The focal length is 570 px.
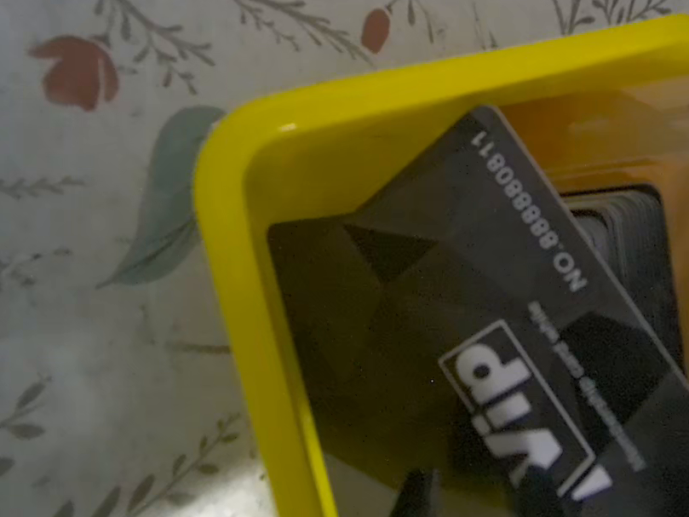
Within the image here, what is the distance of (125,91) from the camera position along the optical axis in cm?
10.6

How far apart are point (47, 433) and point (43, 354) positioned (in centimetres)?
1.3

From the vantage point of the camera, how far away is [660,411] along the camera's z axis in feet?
0.267

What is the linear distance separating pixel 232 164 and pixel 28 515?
7.4 centimetres

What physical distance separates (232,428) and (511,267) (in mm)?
64

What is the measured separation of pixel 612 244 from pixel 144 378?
0.085 metres

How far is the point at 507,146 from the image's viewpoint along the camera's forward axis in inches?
3.19

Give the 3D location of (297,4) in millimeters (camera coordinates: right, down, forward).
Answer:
(-9, -46, 111)

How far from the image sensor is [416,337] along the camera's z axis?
9.9 cm

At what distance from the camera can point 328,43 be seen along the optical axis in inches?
4.47

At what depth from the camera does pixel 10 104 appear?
10.2cm

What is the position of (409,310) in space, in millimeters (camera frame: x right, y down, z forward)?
(12, 8, 98)

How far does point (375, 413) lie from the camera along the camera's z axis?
0.353ft

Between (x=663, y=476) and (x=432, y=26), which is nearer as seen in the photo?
(x=663, y=476)

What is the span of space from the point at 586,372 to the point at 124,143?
85mm

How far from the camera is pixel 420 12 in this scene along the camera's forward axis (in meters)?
0.118

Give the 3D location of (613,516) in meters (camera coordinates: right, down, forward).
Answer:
(0.043, 0.038, 0.090)

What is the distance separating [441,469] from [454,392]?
0.015 meters

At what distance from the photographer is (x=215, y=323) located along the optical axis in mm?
117

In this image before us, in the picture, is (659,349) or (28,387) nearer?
(659,349)

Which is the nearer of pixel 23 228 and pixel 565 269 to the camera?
pixel 565 269
